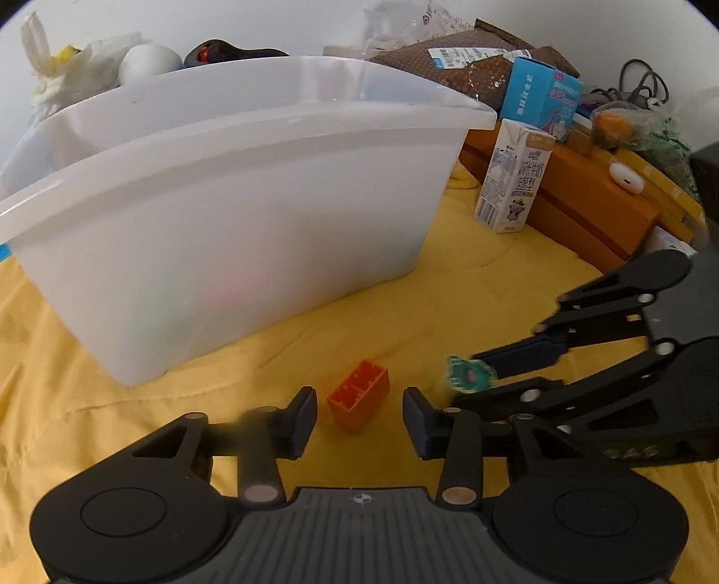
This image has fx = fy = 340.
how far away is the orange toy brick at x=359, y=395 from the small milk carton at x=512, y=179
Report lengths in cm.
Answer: 25.8
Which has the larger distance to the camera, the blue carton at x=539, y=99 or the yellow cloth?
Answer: blue carton
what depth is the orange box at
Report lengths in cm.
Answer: 28.3
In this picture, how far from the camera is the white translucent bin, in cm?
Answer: 13.4
